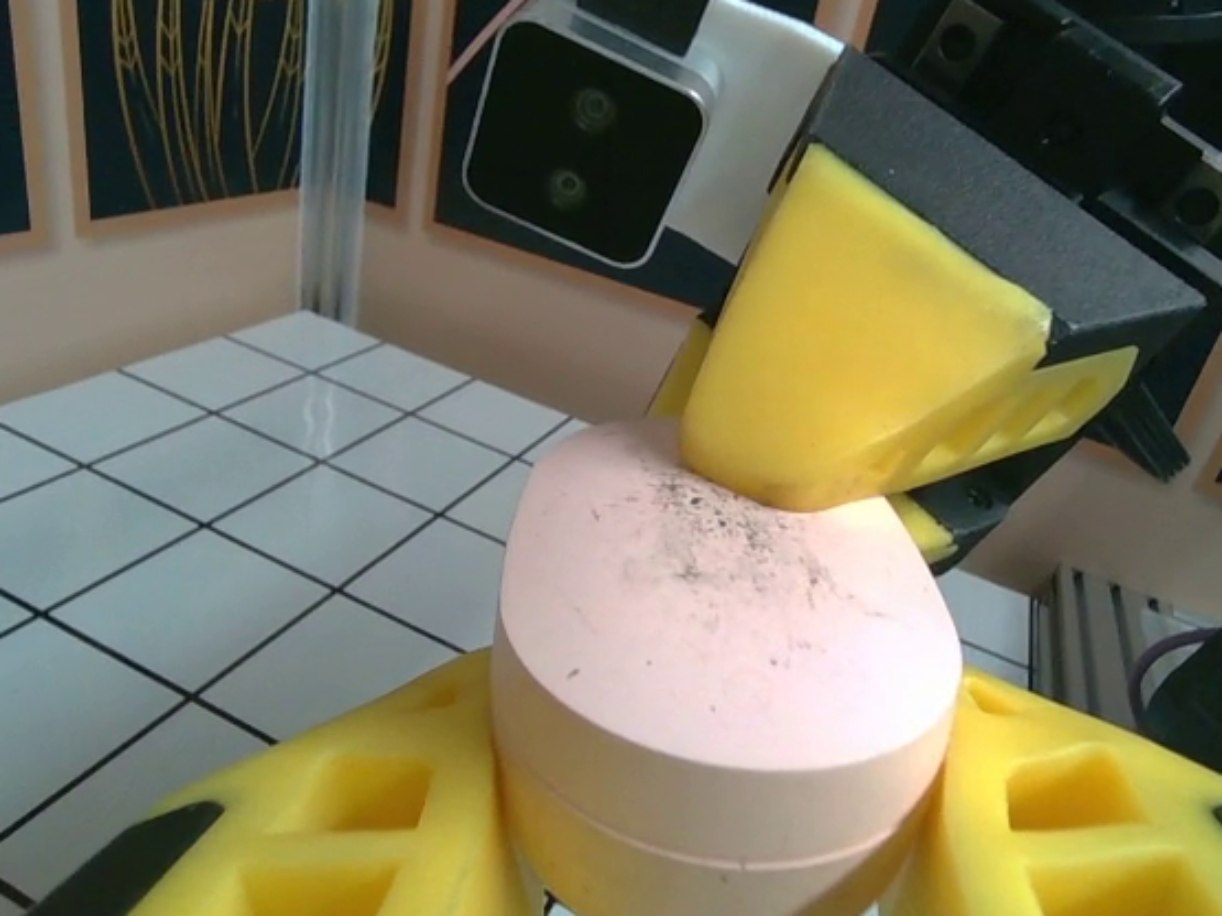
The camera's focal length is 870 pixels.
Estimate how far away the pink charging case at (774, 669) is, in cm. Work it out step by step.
Actual size ≈ 3.7 cm
Edge pixels: (492, 669), (961, 669)
Size in pixels = 961 − 492 = 469 px
Distance from the camera = focal length × actual size / size in pixels = 870 × 3.7 / 469 = 6.9 cm
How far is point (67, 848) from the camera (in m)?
0.340
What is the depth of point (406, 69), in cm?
78.0
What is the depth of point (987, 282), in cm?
9.1
